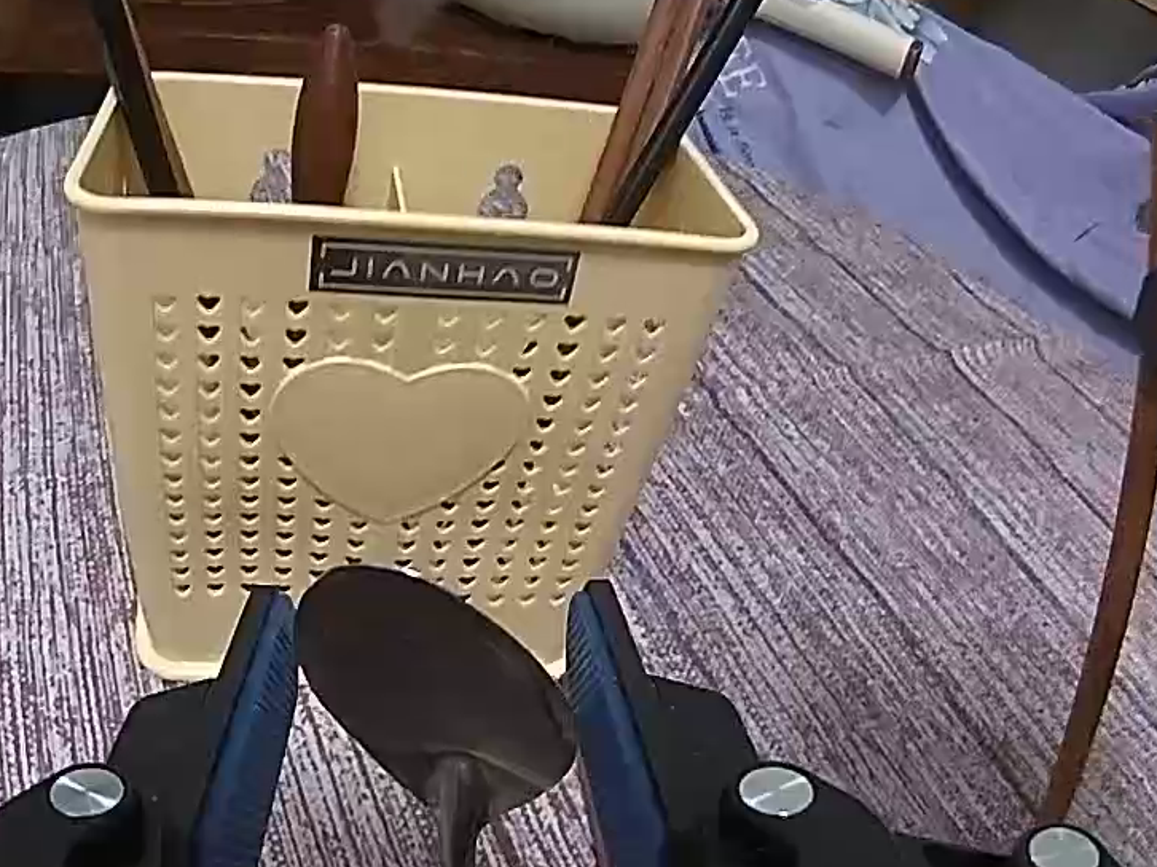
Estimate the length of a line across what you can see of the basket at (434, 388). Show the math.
True size ≈ 13.0 cm
Edge pixels: (101, 378), (694, 365)
Size in the image = √((694 - 101)² + (378 - 365)²) = 593 px
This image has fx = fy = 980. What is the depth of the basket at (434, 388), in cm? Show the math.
Depth = focal length · true size / size in the image = 980 · 13.0 / 593 = 21.5 cm
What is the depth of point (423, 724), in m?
0.12
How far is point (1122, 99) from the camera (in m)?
0.73
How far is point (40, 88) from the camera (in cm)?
88.0
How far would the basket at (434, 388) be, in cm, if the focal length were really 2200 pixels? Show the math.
Depth = focal length · true size / size in the image = 2200 · 13.0 / 593 = 48.2 cm
